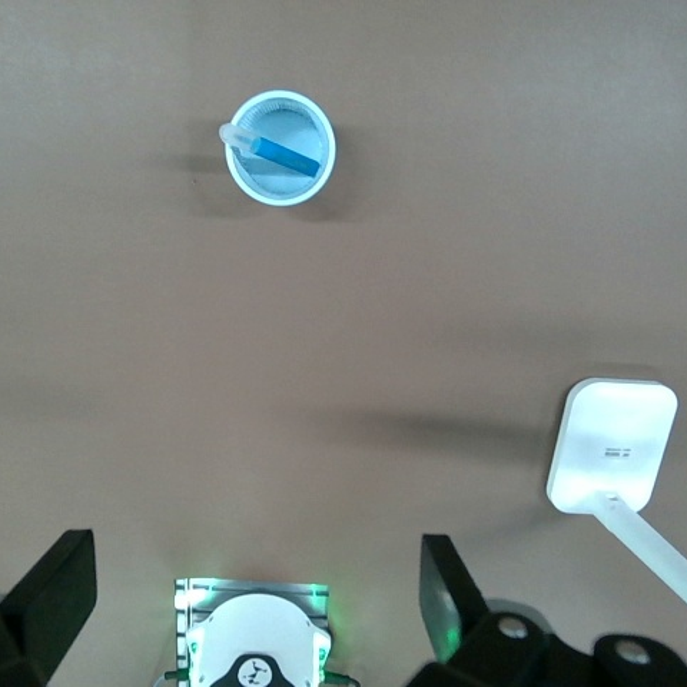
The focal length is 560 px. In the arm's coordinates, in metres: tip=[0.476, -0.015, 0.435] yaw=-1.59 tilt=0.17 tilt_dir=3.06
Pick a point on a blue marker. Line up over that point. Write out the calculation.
Blue marker: at (285, 152)
Where the gripper would land: (288, 284)
Gap right in the picture ≈ 0.001 m
Gap up in the picture ≈ 0.129 m
Picture right, in the arm's axes = (cos(yaw), sin(yaw)) = (cos(-1.59), sin(-1.59)) = (-0.019, -1.000)
Picture up, in the arm's axes = (-sin(yaw), cos(yaw)) = (1.000, -0.019)
Move = gap right * picture right + gap up * picture up = 0.001 * (-0.019, -1.000) + 0.129 * (1.000, -0.019) = (0.129, -0.003) m
Target = tip + move = (0.476, -0.015) + (0.129, -0.003) = (0.605, -0.018) m
Length of the move = sqrt(0.129^2 + (-0.003)^2) = 0.129 m
Lined up before moving (within 0.02 m)? 0.129 >= 0.02, so no
